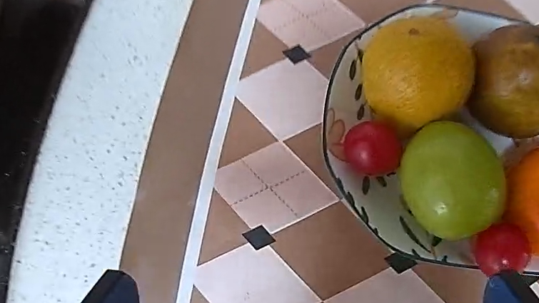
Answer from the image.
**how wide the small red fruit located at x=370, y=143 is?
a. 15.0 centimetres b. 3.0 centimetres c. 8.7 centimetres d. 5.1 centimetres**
b.

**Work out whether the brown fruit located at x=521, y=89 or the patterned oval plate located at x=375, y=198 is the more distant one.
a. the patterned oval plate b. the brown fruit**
a.

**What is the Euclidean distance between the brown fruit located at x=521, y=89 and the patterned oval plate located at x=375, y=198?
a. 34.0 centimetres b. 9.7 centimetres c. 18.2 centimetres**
b.

